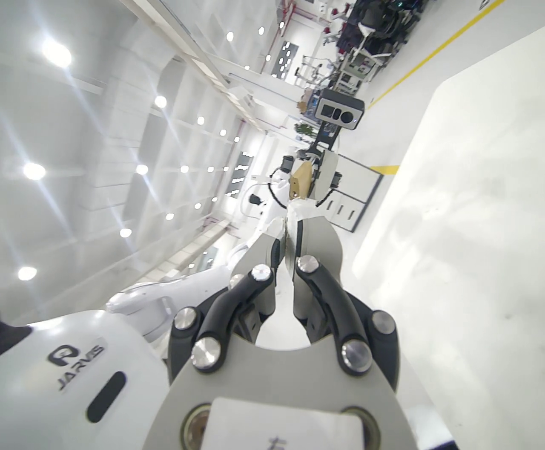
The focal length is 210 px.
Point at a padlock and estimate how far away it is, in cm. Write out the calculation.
Position in the image: (300, 181)
Endpoints: (289, 180), (311, 180)
Size in the image = 311 - 289 = 22 px
Real size ≈ 2.5 cm
Depth = focal length * real size / size in the image = 210 * 2.5 / 22 = 23.9 cm
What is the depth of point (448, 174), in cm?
39.8
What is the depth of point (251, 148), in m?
6.777
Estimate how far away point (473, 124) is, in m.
0.379
